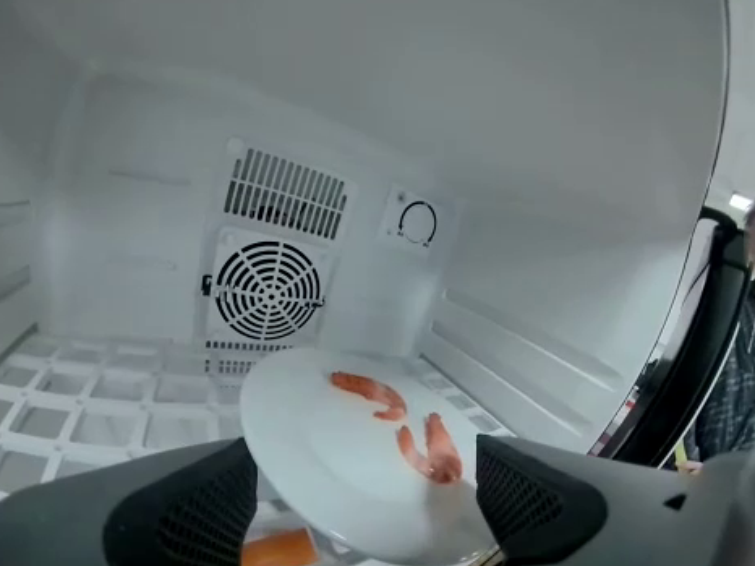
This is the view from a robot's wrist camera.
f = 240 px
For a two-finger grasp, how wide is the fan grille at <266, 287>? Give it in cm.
Probably around 8.0 centimeters.
